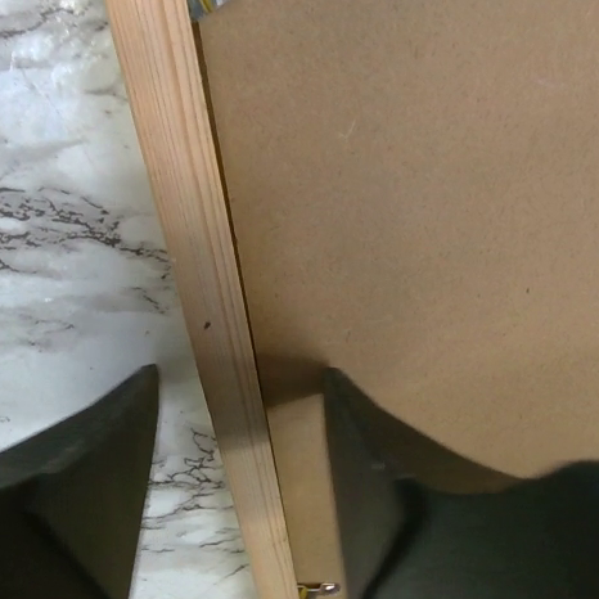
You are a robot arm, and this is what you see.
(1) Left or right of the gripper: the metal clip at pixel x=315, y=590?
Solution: right
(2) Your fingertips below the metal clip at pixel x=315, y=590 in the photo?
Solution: no
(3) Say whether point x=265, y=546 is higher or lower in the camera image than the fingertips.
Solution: lower
